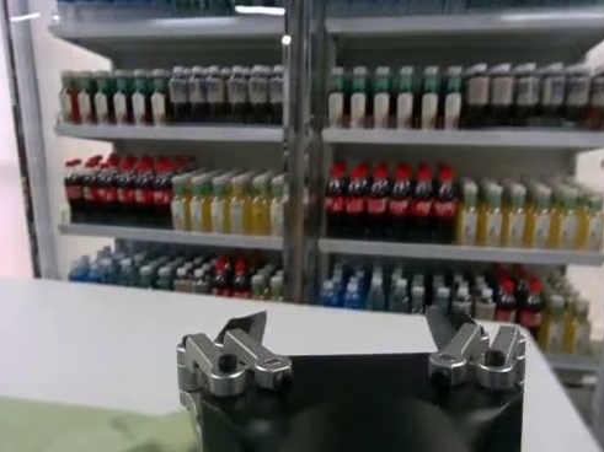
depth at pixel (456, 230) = 126 centimeters
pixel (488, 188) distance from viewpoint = 121 centimeters
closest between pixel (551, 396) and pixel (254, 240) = pixel (551, 396)
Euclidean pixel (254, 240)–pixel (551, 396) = 108 centimeters
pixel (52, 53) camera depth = 208 centimeters
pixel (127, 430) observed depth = 38 centimeters
